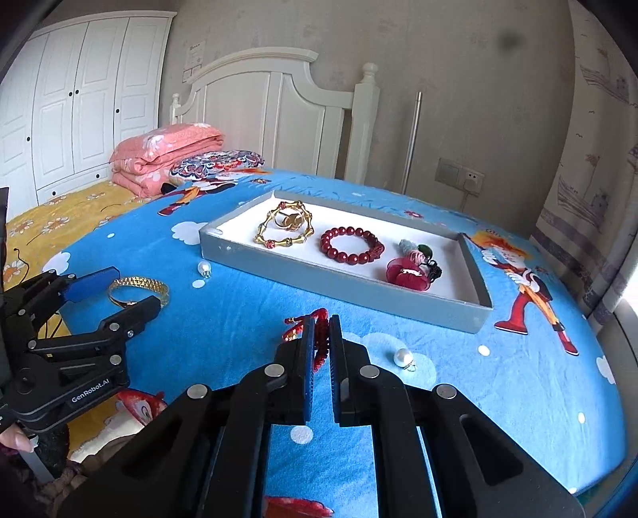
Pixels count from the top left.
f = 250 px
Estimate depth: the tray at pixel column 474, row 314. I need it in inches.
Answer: 7.1 inches
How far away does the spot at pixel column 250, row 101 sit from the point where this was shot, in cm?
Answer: 100.1 centimetres
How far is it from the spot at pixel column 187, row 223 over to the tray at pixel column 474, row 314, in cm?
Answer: 37.4 centimetres
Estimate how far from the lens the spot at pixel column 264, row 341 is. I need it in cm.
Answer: 17.2 centimetres
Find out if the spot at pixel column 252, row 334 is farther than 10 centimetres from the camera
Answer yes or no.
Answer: yes
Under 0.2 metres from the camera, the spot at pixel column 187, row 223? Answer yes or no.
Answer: no
